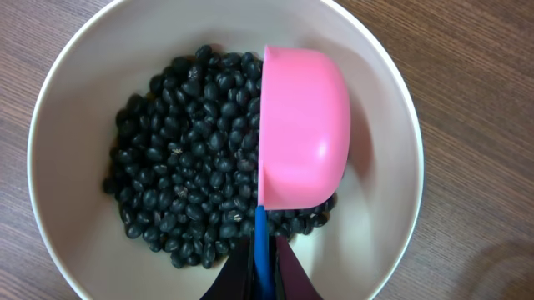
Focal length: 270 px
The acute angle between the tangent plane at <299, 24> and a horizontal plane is 78°.
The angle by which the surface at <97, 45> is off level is 75°.
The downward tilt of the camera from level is 86°.
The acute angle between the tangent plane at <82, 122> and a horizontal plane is 77°.
